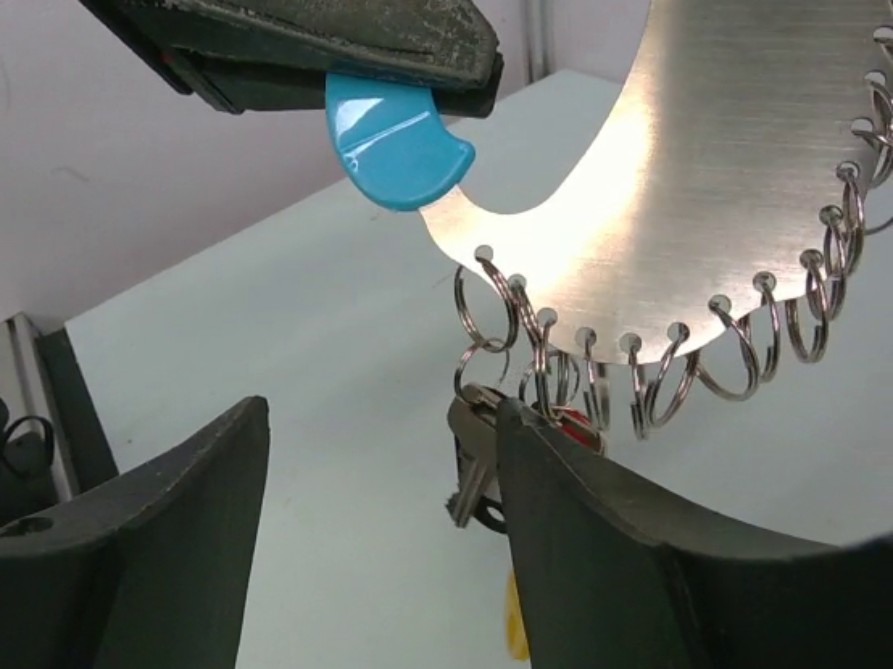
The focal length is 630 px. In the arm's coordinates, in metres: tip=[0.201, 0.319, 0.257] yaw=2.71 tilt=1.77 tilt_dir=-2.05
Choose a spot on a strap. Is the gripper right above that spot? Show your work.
Strap: pixel (392, 145)
Spot straight below the gripper: below the picture
Error right in the picture ≈ 0.014 m
Error up in the picture ≈ 0.034 m
Picture right, in the arm's axes = (cos(yaw), sin(yaw)) = (cos(2.71), sin(2.71)) = (-0.908, 0.418)
Picture up, in the arm's axes = (-sin(yaw), cos(yaw)) = (-0.418, -0.908)
Move = error right × picture right + error up × picture up = 0.014 × (-0.908, 0.418) + 0.034 × (-0.418, -0.908) = (-0.027, -0.025) m
Target = tip + move = (0.201, 0.319) + (-0.027, -0.025) = (0.174, 0.294) m
Distance to move = √((-0.027)² + (-0.025)²) = 0.037 m
Lined up (within 0.02 m)? 0.037 ≥ 0.02, so no
